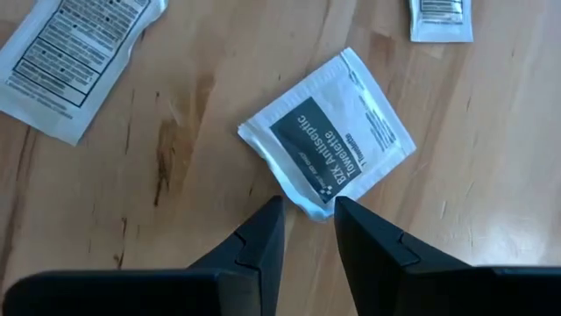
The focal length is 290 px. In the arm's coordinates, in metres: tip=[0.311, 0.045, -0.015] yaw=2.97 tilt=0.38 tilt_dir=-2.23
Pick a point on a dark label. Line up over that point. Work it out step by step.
Dark label: at (337, 141)
Where the gripper would land: (314, 207)
Gap right in the picture ≈ 0.007 m
Gap up in the picture ≈ 0.025 m
Picture right, in the arm's axes = (cos(yaw), sin(yaw)) = (cos(2.97), sin(2.97)) = (-0.985, 0.171)
Picture up, in the arm's axes = (-sin(yaw), cos(yaw)) = (-0.171, -0.985)
Move = gap right × picture right + gap up × picture up = 0.007 × (-0.985, 0.171) + 0.025 × (-0.171, -0.985) = (-0.011, -0.023) m
Goal = tip + move = (0.311, 0.045) + (-0.011, -0.023) = (0.300, 0.022) m
Distance to move = √((-0.011)² + (-0.023)²) = 0.025 m
Lined up to begin with (within 0.02 m)? 0.025 ≥ 0.02, so no
